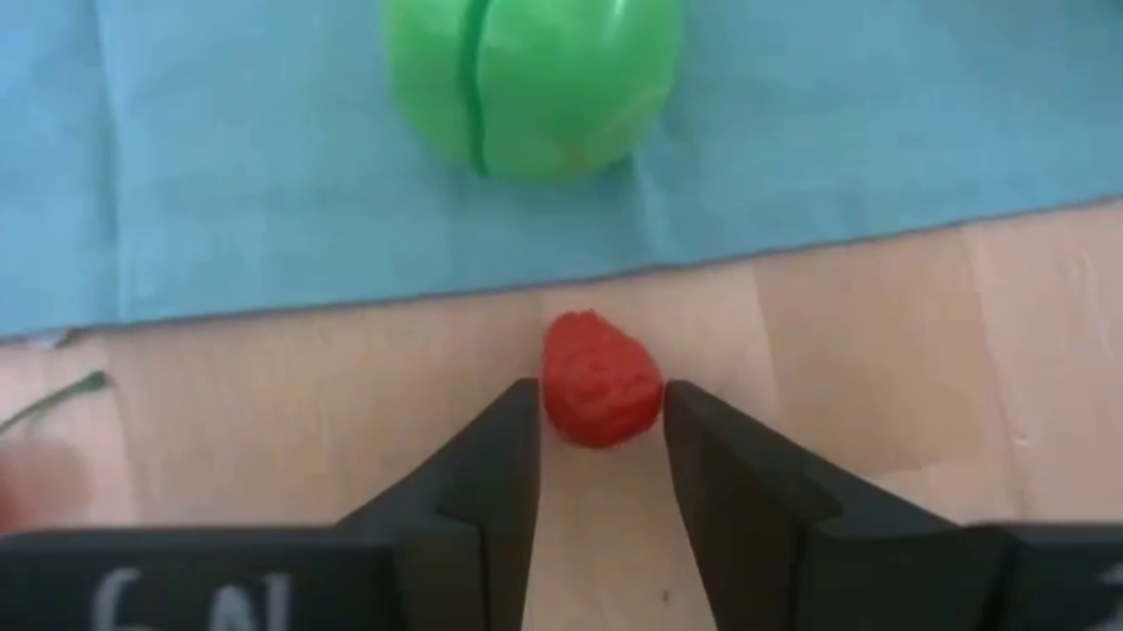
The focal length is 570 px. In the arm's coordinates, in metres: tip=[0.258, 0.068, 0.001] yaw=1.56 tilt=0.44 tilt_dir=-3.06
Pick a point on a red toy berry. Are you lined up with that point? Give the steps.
Red toy berry: at (602, 377)
Going straight down, the gripper lands at: (614, 409)
Offset right in the image ≈ -0.002 m
Offset up in the image ≈ 0.006 m
Image right, in the arm's axes = (cos(yaw), sin(yaw)) = (cos(1.56), sin(1.56)) = (0.011, 1.000)
Image up, in the arm's axes = (-sin(yaw), cos(yaw)) = (-1.000, 0.011)
Move = offset right × image right + offset up × image up = -0.002 × (0.011, 1.000) + 0.006 × (-1.000, 0.011) = (-0.006, -0.002) m
New position = tip + move = (0.258, 0.068) + (-0.006, -0.002) = (0.252, 0.066) m
Length of the move = √((-0.006)² + (-0.002)²) = 0.006 m
Lined up (within 0.02 m)? 0.006 < 0.02, so yes
